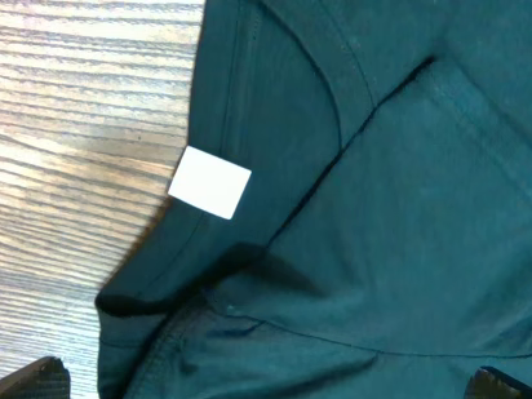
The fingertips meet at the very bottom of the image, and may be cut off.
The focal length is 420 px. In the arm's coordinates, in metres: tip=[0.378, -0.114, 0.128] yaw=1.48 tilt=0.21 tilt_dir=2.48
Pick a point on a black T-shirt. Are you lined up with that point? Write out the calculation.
Black T-shirt: pixel (447, 243)
Spot straight below the gripper: (239, 227)
Offset right in the picture ≈ 0.116 m
Offset up in the picture ≈ -0.010 m
Picture right, in the arm's axes = (cos(yaw), sin(yaw)) = (cos(1.48), sin(1.48)) = (0.091, 0.996)
Picture up, in the arm's axes = (-sin(yaw), cos(yaw)) = (-0.996, 0.091)
Move = offset right × picture right + offset up × picture up = 0.116 × (0.091, 0.996) + (-0.010) × (-0.996, 0.091) = (0.021, 0.115) m
Goal = tip + move = (0.378, -0.114) + (0.021, 0.115) = (0.399, 0.001) m
Distance to move = √(0.021² + 0.115²) = 0.117 m
Lined up (within 0.02 m)? 0.117 ≥ 0.02, so no
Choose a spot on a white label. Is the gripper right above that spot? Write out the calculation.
White label: pixel (209, 180)
Spot straight below the gripper: (239, 227)
Offset right in the picture ≈ -0.014 m
Offset up in the picture ≈ 0.026 m
Picture right, in the arm's axes = (cos(yaw), sin(yaw)) = (cos(1.48), sin(1.48)) = (0.091, 0.996)
Picture up, in the arm's axes = (-sin(yaw), cos(yaw)) = (-0.996, 0.091)
Move = offset right × picture right + offset up × picture up = -0.014 × (0.091, 0.996) + 0.026 × (-0.996, 0.091) = (-0.027, -0.012) m
Goal = tip + move = (0.378, -0.114) + (-0.027, -0.012) = (0.351, -0.126) m
Distance to move = √((-0.027)² + (-0.012)²) = 0.030 m
Lined up (within 0.02 m)? 0.030 ≥ 0.02, so no
